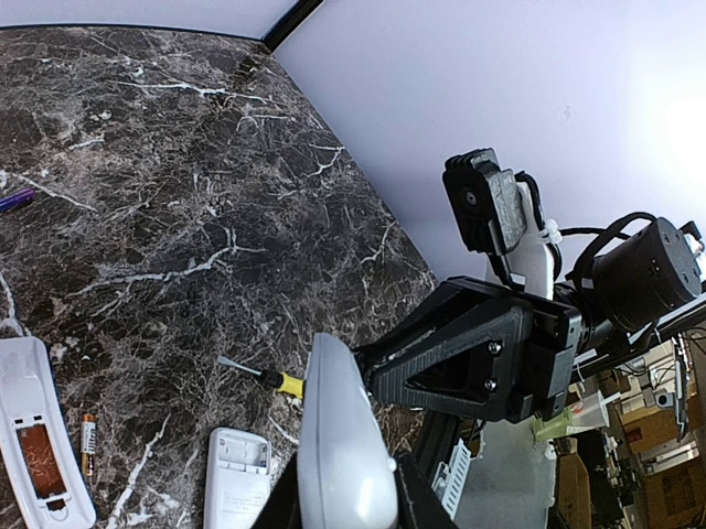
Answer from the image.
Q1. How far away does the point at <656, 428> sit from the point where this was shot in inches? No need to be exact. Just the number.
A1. 140

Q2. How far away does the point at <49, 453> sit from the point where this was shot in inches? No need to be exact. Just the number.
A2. 7

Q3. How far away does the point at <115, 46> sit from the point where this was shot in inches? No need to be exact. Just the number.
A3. 15

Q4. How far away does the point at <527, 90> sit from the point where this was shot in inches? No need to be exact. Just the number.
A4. 23

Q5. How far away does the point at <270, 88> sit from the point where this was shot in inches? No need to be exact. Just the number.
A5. 24

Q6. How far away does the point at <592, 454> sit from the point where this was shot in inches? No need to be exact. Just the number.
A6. 105

